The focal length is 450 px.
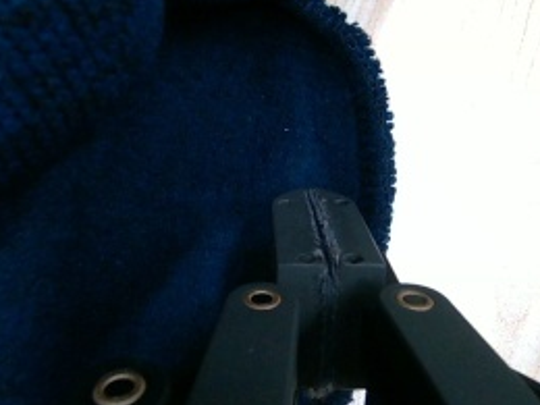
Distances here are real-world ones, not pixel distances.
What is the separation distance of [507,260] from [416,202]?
0.03 metres

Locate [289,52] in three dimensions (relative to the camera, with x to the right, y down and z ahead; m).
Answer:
(0.005, -0.038, 0.115)

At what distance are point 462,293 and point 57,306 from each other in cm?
10.0

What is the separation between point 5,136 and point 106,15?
2.9 centimetres

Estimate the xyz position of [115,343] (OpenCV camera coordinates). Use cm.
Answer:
(-3.1, 2.8, 8.9)

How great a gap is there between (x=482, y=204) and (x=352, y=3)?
0.244ft

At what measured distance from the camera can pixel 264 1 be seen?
0.371 feet

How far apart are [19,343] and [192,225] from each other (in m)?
0.04

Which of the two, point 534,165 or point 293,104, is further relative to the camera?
point 534,165

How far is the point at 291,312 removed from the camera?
67mm

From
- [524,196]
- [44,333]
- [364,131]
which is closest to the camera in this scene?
[44,333]

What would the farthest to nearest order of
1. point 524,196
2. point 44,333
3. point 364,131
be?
point 524,196
point 364,131
point 44,333

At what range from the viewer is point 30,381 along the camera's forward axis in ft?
0.28

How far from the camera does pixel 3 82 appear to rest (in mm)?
78

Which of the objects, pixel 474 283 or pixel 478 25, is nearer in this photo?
pixel 474 283

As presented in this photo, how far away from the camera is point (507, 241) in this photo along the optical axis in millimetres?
130

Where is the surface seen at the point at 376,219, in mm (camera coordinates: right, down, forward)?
(24, 4, 102)

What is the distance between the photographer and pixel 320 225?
0.09 m

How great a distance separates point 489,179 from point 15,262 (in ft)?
0.41

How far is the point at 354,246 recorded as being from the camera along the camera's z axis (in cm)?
8.0

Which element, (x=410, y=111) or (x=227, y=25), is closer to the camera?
(x=227, y=25)

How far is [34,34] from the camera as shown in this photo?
78mm

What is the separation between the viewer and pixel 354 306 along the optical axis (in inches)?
3.00
